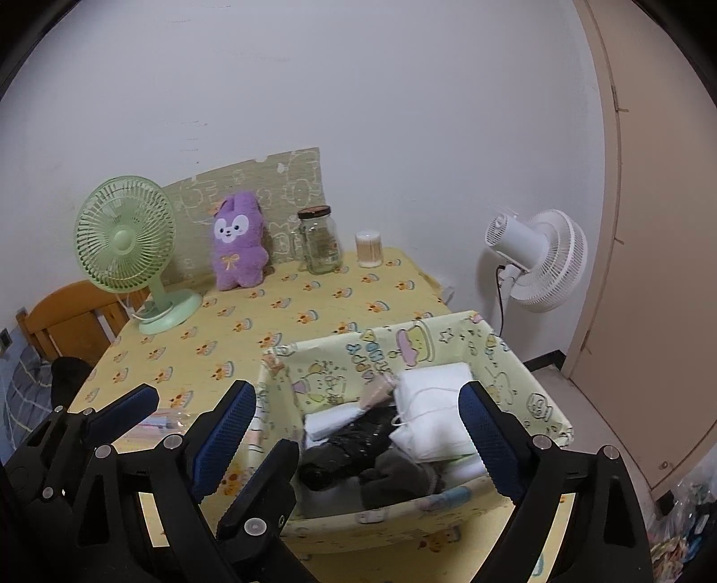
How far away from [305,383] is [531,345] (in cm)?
112.2

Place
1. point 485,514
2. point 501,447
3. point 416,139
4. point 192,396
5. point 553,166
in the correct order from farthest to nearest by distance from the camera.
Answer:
point 553,166, point 416,139, point 192,396, point 485,514, point 501,447

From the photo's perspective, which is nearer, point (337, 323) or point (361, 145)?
point (337, 323)

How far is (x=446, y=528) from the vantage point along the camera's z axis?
6.06 inches

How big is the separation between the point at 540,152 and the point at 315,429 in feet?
3.070

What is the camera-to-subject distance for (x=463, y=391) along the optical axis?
0.108 meters

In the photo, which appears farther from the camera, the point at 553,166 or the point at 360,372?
the point at 553,166

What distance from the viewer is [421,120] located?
1.826 feet

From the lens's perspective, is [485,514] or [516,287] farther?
[516,287]

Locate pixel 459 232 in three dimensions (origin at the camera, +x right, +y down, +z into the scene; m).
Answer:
(0.289, -0.216, 0.720)

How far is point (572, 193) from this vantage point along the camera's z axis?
690 millimetres

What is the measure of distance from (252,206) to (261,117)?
22.2 cm

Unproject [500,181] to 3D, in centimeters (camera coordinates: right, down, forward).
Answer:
(41.5, -36.6, 65.8)

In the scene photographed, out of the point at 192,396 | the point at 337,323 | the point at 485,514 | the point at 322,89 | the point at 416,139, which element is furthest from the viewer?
the point at 416,139

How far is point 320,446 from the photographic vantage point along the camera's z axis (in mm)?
192

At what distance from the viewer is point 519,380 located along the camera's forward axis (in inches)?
6.65

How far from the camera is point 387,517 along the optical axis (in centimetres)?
10.1

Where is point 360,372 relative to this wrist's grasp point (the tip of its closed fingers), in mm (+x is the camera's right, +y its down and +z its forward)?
(2, 20, 112)

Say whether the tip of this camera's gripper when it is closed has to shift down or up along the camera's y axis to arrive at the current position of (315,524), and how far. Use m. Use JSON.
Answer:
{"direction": "down", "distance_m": 0.065}

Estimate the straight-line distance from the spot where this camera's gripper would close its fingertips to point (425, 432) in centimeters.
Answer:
8.8

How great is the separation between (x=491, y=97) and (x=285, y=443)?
86.3 centimetres

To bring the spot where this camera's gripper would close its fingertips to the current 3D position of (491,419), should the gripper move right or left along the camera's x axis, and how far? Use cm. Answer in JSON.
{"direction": "right", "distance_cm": 4.5}

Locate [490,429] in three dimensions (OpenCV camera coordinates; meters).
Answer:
(0.046, 0.042, 0.081)

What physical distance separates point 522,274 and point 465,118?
1.444 feet

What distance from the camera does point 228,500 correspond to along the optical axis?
189mm

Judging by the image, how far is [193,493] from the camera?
5.4 centimetres

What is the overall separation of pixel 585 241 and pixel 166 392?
895 mm
